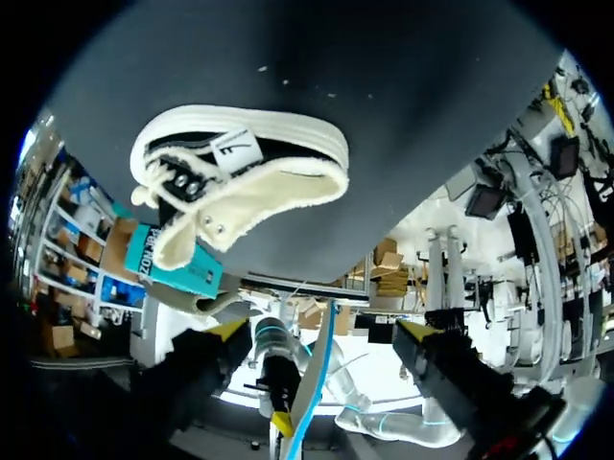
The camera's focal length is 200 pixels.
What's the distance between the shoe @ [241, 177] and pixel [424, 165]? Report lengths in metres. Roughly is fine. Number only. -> 0.18
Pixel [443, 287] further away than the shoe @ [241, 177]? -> Yes.
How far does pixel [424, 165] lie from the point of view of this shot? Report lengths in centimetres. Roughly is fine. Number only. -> 18
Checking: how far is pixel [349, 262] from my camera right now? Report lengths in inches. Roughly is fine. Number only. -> 20
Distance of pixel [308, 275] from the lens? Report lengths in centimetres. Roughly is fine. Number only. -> 73
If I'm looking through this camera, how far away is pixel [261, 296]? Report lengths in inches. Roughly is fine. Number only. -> 60
